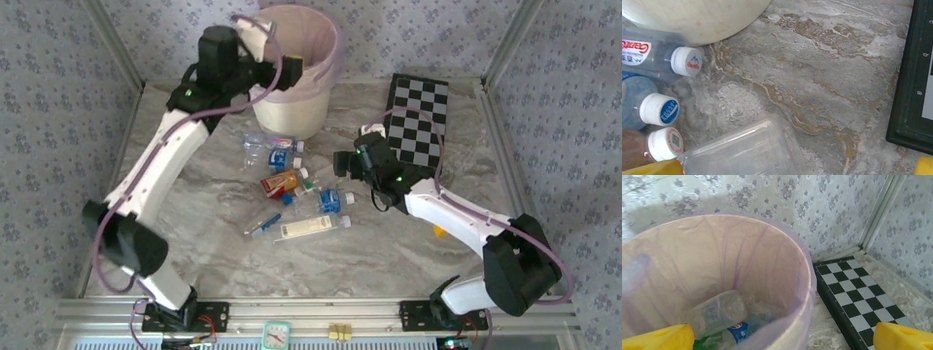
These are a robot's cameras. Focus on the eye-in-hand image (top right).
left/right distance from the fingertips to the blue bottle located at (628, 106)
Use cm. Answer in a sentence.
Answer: The left/right displacement of the blue bottle located at (628, 106) relative to the tool tip is 16.3 cm left.
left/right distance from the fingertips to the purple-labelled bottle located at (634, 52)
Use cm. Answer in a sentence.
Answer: The left/right displacement of the purple-labelled bottle located at (634, 52) relative to the tool tip is 17.1 cm left.
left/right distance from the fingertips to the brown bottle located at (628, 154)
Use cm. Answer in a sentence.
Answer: The left/right displacement of the brown bottle located at (628, 154) relative to the tool tip is 14.7 cm left.
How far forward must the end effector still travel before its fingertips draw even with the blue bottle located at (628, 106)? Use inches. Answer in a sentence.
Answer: The approach-axis offset between the TCP and the blue bottle located at (628, 106) is 4.9 in.
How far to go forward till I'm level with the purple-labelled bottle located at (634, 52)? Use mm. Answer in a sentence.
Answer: Depth-wise, along the approach, the purple-labelled bottle located at (634, 52) lies in front of the fingers by 164 mm.
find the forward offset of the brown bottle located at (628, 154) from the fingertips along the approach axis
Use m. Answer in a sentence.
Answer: The along-axis distance from the fingertips to the brown bottle located at (628, 154) works out to 0.086 m.
